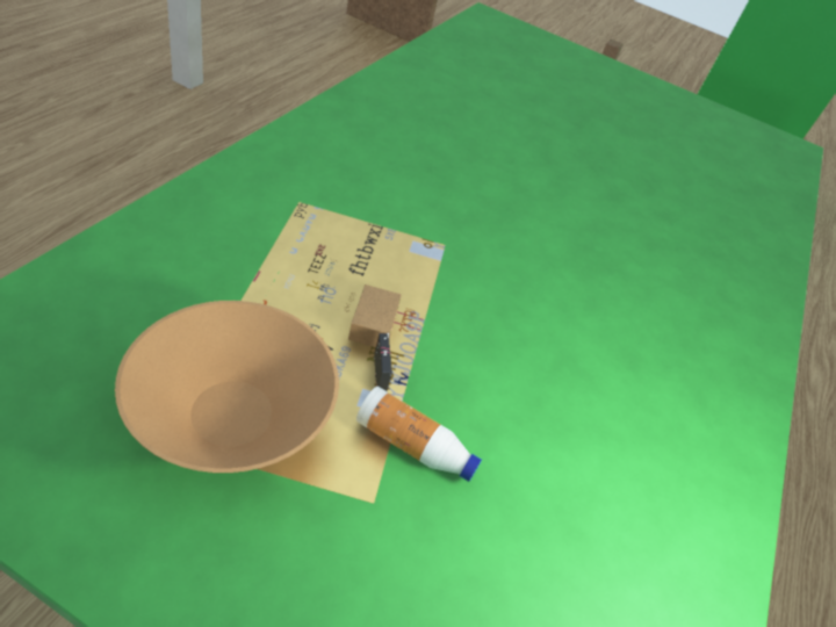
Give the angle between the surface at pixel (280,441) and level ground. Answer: around 45 deg
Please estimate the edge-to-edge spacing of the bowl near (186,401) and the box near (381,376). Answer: around 67 millimetres
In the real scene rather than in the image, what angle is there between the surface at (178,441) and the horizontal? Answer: around 45 deg
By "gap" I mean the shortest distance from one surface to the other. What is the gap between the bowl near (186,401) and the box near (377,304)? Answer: around 81 millimetres
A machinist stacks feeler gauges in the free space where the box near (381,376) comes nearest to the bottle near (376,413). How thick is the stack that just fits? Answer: around 14 millimetres
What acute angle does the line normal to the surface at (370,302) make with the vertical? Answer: around 0 deg
